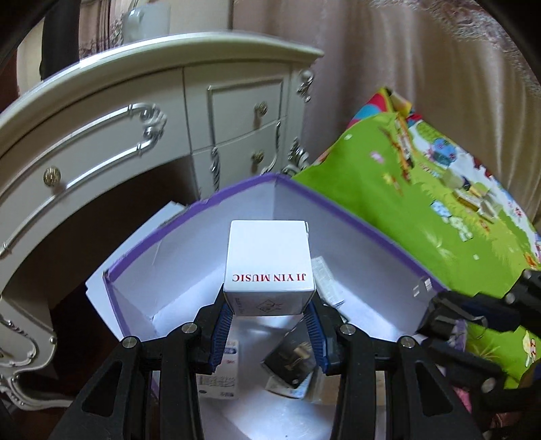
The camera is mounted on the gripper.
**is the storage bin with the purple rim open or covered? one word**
Open

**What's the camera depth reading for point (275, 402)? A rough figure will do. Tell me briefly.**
Estimated at 18 centimeters.

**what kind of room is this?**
Looks like a bedroom, with a bed and a white dresser.

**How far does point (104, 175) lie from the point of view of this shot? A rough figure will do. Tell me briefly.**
23 centimeters, roughly.

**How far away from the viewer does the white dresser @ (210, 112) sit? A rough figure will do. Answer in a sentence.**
It's about 29 centimeters away.

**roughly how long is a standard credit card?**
A standard credit card is about 8.6 cm long.

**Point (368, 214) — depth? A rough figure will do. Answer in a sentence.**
It's about 21 centimeters away.

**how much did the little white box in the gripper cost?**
can't tell from the photo

